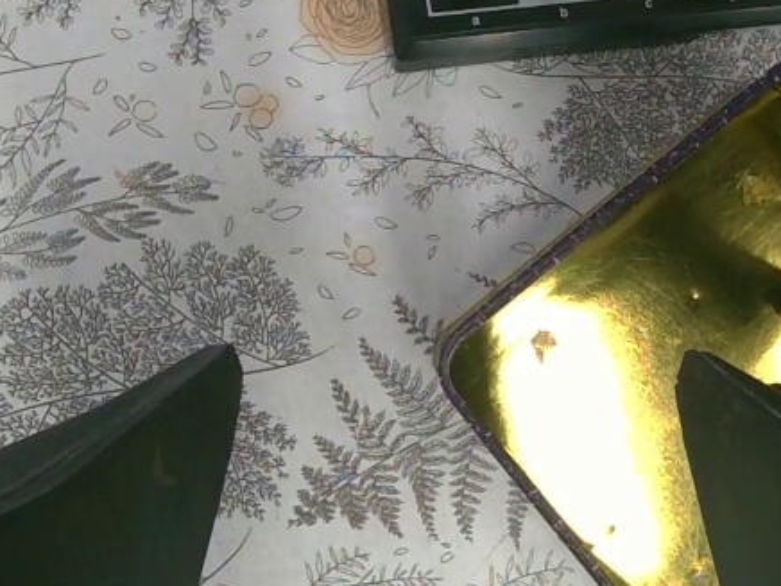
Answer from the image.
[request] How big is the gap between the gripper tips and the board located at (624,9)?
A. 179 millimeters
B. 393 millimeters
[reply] A
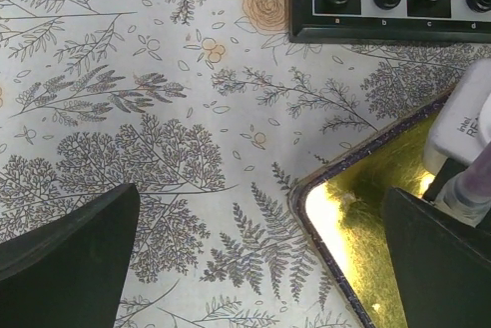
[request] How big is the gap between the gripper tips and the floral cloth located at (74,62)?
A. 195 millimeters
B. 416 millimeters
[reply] A
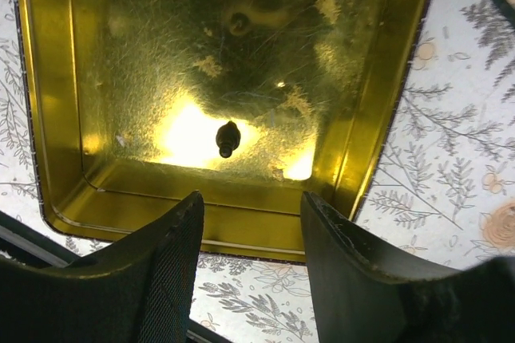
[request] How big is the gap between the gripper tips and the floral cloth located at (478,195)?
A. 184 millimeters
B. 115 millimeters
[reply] A
